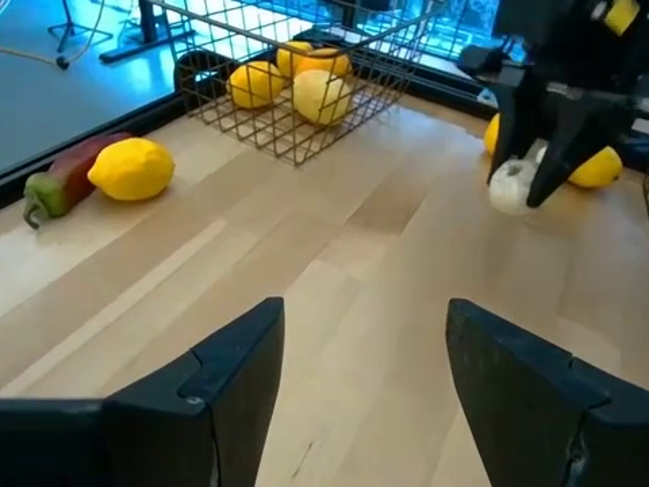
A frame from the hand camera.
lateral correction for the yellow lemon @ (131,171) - Left.
